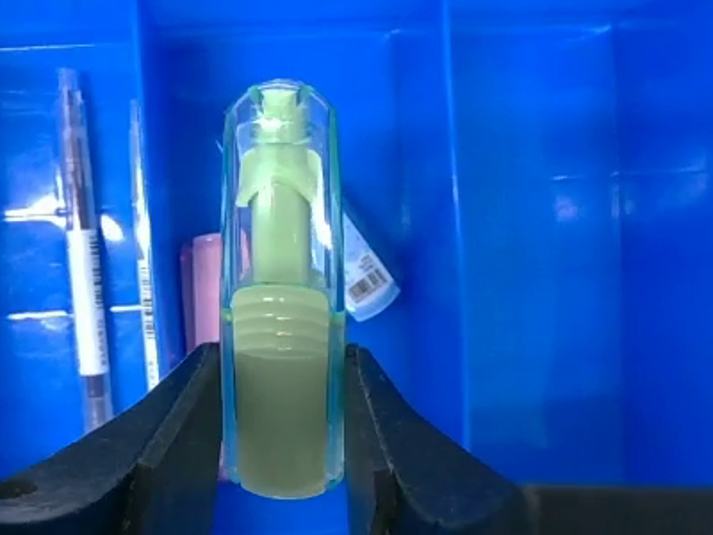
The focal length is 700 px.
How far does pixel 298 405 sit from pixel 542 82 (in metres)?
0.168

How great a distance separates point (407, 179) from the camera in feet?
0.800

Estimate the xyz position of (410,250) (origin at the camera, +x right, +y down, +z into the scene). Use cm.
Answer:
(1.8, -0.6, 24.4)

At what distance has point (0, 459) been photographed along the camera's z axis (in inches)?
9.17

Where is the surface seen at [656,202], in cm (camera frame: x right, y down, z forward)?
(10.0, -2.2, 24.1)

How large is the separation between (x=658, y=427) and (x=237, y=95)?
0.604 ft

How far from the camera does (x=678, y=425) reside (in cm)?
23.7

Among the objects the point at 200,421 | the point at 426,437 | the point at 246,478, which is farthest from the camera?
the point at 246,478

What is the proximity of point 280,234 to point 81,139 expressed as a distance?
126mm

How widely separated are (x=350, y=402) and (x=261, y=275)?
29 millimetres

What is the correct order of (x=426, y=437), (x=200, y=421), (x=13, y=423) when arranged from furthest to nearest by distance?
(x=13, y=423) → (x=200, y=421) → (x=426, y=437)

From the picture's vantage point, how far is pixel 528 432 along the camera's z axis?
10.37 inches

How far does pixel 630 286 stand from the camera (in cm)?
25.9

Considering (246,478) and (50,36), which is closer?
(246,478)

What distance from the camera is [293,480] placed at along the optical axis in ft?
0.458

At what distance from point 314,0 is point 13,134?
109mm

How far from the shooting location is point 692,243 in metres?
0.225

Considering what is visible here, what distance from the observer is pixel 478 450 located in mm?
260

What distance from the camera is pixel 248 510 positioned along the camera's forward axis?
243mm

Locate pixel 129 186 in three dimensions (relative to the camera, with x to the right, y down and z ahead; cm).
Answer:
(-7.6, -2.7, 23.1)

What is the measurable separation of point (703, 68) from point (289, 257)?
15.4 centimetres

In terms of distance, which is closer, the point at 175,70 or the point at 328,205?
the point at 328,205

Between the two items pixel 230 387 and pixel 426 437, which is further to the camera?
pixel 230 387
